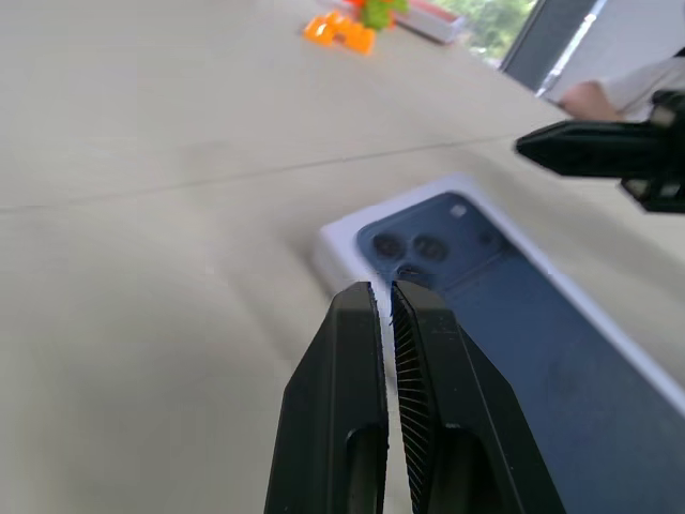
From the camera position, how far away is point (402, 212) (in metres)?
0.207

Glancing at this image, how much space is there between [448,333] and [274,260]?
14.7 centimetres

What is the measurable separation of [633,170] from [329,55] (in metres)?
0.340

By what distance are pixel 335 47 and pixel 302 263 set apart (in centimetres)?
36.5

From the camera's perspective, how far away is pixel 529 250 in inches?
8.27

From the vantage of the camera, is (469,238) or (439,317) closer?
(439,317)

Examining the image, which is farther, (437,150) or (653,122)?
(437,150)

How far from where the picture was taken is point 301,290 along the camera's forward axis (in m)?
0.200

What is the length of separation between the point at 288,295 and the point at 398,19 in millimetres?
599

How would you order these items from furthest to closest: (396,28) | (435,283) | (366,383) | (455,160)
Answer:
1. (396,28)
2. (455,160)
3. (435,283)
4. (366,383)

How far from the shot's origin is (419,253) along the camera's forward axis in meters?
0.187

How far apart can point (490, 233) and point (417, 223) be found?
38mm

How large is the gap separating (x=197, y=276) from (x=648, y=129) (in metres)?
0.245

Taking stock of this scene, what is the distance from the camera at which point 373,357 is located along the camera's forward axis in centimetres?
6.7

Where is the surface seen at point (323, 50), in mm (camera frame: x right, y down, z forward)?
(-23, -229, 459)

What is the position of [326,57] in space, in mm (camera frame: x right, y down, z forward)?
(-19, -217, 450)

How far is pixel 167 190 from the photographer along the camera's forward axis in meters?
0.224

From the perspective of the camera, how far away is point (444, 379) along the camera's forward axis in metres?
0.064

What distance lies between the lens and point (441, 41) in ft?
2.113

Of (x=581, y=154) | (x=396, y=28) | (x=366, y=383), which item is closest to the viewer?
(x=366, y=383)

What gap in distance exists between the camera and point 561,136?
0.224 metres

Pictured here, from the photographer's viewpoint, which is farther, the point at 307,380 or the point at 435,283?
the point at 435,283

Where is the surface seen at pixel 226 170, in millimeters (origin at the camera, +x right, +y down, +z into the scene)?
(-71, -53, 252)
